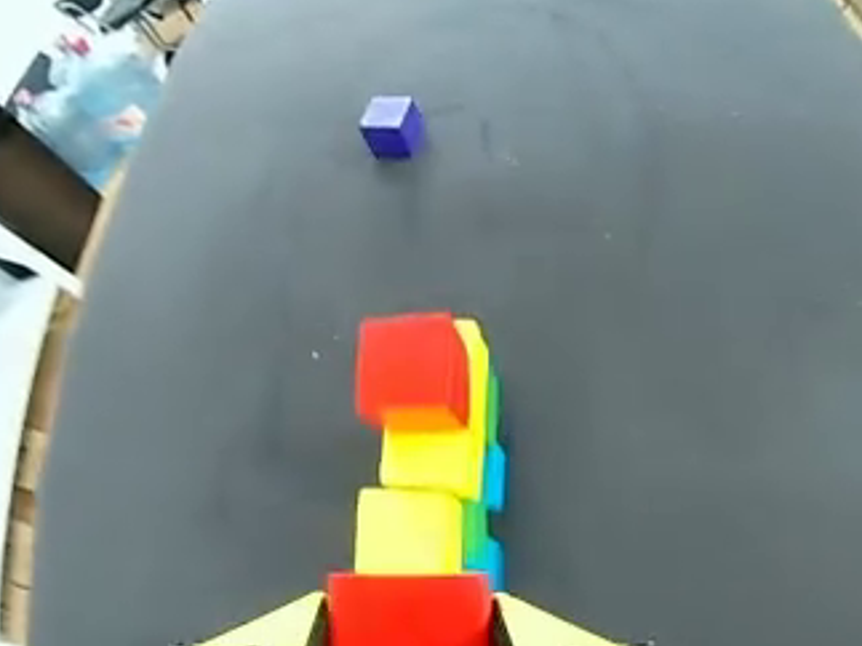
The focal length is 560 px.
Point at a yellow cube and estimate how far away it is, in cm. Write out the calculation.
Position in the image: (409, 529)
Endpoints: (356, 531), (460, 531)
Size in the image = 460 - 356 = 104 px
Actual size ~ 3.6 cm
Depth = focal length * actual size / size in the image = 560 * 3.6 / 104 = 19.4 cm
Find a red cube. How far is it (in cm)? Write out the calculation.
Position in the image: (414, 364)
Endpoints: (358, 372), (468, 372)
Size in the image = 468 - 358 = 110 px
Actual size ~ 3.4 cm
Depth = focal length * actual size / size in the image = 560 * 3.4 / 110 = 17.3 cm
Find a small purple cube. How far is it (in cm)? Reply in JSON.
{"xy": [390, 124], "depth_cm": 33.5}
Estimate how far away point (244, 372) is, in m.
0.341
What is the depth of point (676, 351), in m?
0.265
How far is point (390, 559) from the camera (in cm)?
18.7
